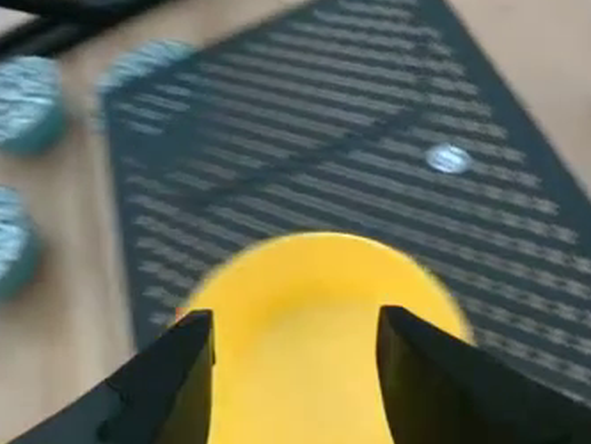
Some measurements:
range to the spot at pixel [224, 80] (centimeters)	56.5
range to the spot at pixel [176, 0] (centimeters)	64.1
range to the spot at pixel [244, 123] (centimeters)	53.3
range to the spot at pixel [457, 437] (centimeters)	7.5
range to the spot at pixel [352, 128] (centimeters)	50.0
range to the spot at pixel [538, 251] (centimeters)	41.3
